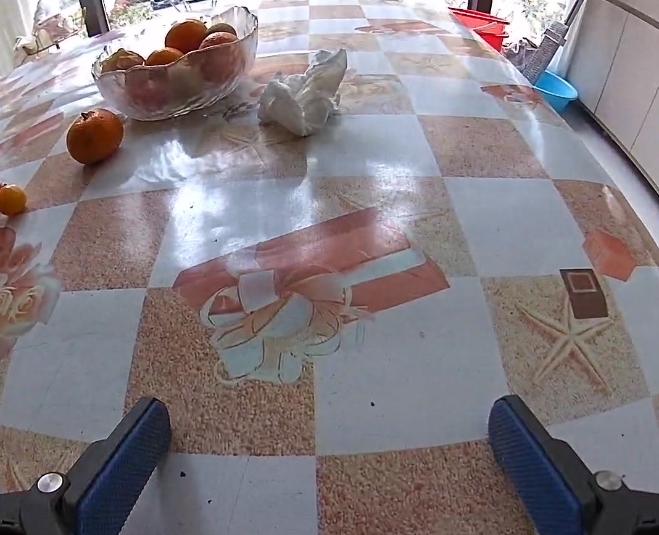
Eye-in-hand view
Of the point at (70, 323) and the large orange located at (95, 136), the more distant from the viewpoint is the large orange located at (95, 136).
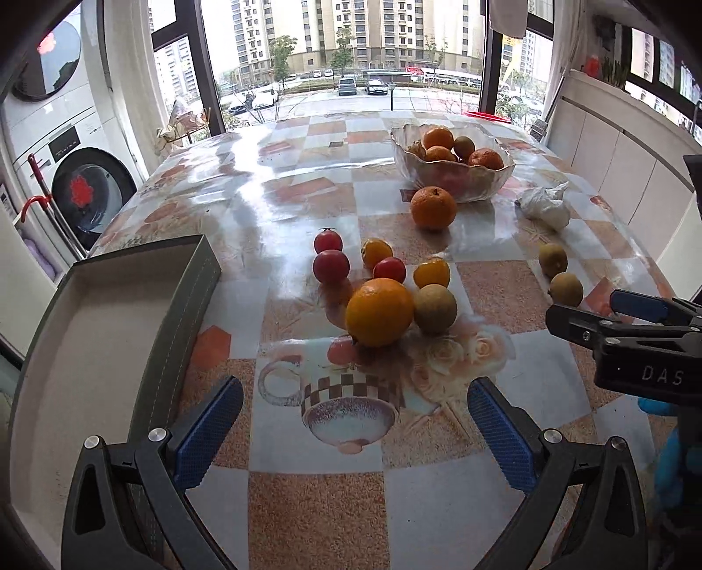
Of the point at (400, 338) and the point at (428, 526), the more distant from the viewpoint is the point at (400, 338).
